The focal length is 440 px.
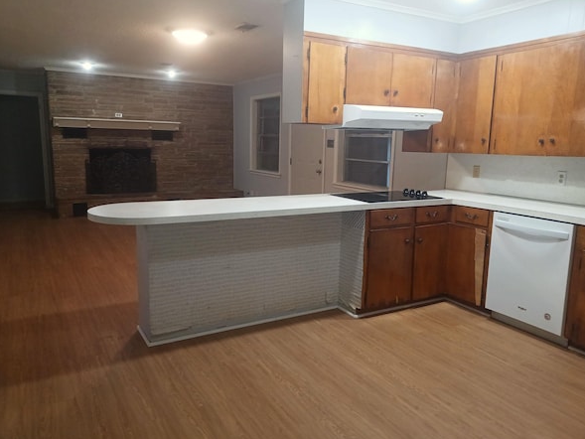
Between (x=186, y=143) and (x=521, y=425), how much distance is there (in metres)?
7.09

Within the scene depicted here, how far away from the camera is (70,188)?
283 inches

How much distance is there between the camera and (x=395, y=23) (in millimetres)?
3463

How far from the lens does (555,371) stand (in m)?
2.58

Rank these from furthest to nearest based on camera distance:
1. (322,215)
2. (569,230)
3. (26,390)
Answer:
(322,215), (569,230), (26,390)

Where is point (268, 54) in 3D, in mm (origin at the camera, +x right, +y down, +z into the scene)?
(-290, -2011, 5273)

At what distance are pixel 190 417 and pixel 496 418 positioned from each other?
4.88ft

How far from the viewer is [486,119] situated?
11.7ft

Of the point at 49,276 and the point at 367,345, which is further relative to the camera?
the point at 49,276

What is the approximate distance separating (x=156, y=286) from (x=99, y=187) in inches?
213

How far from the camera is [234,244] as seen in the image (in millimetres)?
3008

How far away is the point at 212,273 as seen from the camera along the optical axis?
117 inches

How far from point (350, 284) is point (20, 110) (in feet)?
24.7

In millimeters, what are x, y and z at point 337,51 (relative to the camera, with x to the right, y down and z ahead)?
(331, -1247, 3205)

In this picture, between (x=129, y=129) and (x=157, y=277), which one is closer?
(x=157, y=277)

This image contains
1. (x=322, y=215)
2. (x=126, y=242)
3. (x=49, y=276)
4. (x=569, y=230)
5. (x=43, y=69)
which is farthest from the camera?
(x=43, y=69)

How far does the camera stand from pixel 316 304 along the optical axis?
11.3ft

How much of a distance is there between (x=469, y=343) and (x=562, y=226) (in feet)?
3.18

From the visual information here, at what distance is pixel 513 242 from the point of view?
307cm

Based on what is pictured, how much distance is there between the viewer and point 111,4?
3.44 metres

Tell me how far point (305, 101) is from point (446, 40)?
1.56m

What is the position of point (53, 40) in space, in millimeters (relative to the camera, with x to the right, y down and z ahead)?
(-2639, -1978, 4811)

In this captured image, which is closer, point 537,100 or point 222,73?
point 537,100
